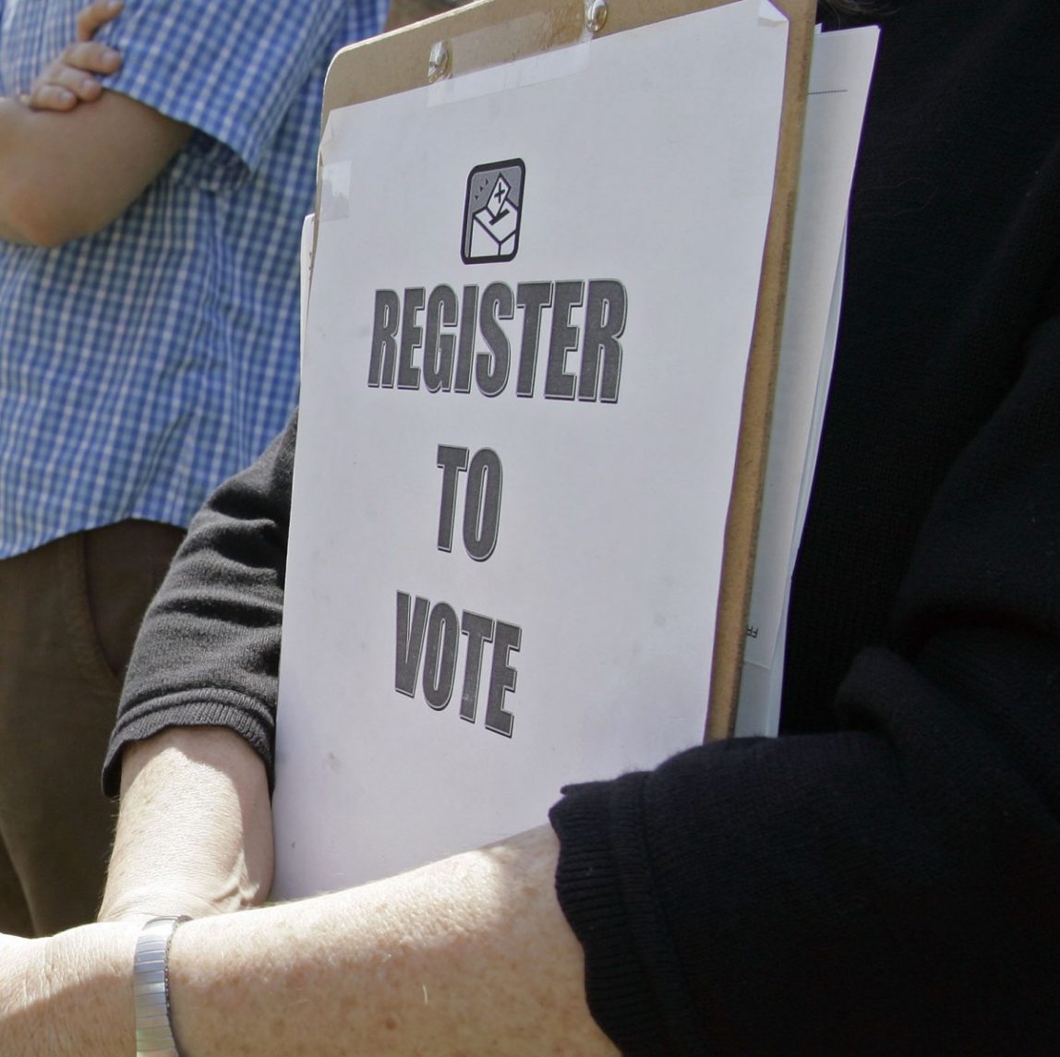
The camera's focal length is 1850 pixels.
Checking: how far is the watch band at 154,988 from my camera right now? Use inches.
24 inches
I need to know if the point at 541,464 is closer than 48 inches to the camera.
yes
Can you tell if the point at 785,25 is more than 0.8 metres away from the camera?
no
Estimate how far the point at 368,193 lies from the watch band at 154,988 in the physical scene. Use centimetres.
32 centimetres
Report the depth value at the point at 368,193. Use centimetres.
73 centimetres
